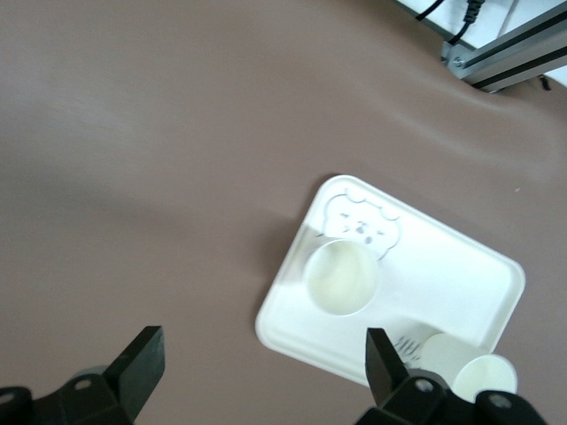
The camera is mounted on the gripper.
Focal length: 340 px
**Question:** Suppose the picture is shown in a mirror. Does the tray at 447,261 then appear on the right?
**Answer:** No

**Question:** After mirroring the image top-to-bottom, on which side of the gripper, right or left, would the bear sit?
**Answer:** Right

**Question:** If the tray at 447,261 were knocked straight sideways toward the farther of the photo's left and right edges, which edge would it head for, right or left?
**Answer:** Left

